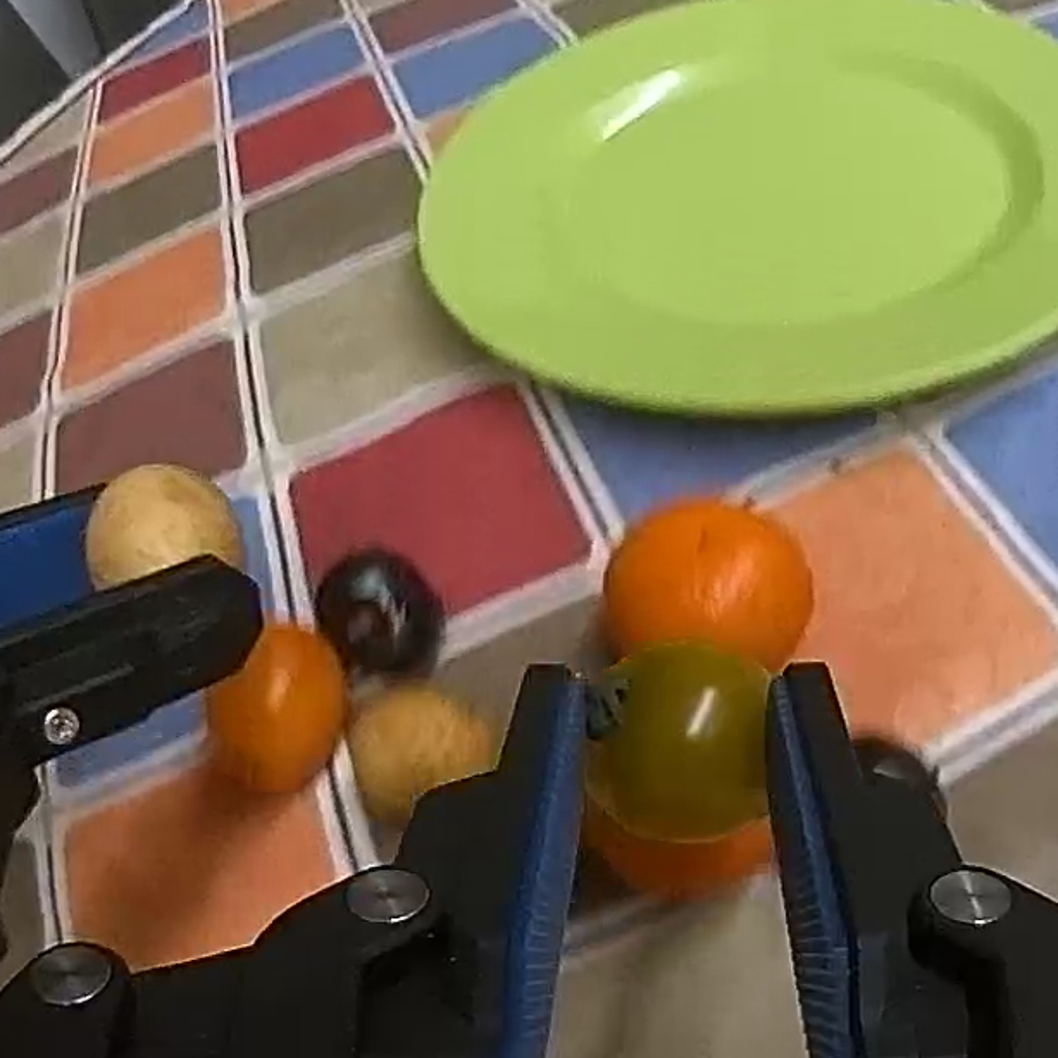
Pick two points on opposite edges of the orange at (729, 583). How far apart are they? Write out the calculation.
Actual size ≈ 3.9 cm
Endpoints: (606, 572), (812, 591)
Apparent size = sqrt((812 - 606)^2 + (591 - 572)^2) = 207 px
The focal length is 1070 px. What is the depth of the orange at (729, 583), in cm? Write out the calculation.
Distance = focal length * actual size / apparent size = 1070 * 3.9 / 207 = 20.2 cm
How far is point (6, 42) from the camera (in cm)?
76.7
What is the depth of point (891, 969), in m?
0.07
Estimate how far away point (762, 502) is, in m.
0.24
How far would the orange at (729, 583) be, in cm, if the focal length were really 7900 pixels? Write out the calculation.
Distance = focal length * actual size / apparent size = 7900 * 3.9 / 207 = 148.8 cm
